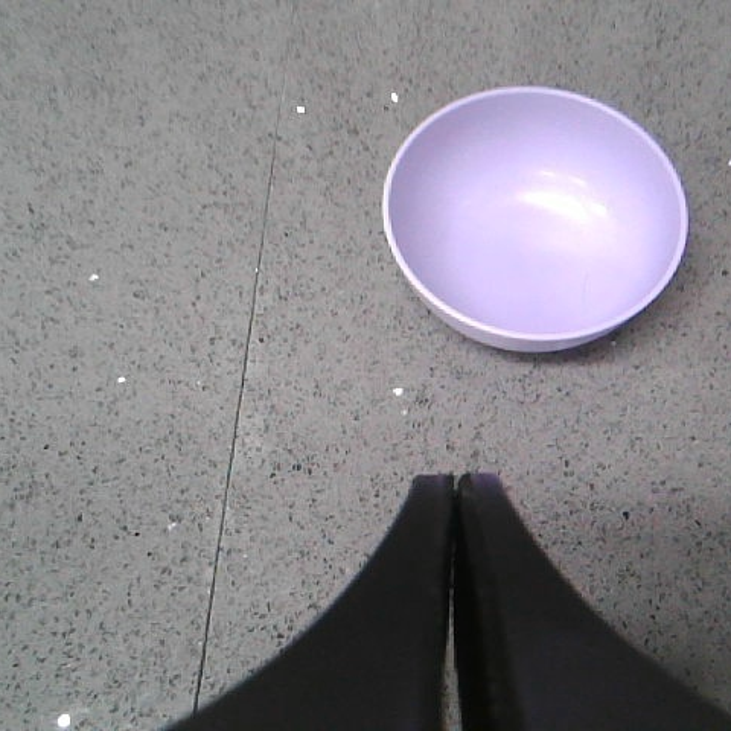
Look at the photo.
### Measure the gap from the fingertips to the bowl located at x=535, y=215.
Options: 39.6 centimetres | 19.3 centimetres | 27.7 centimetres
27.7 centimetres

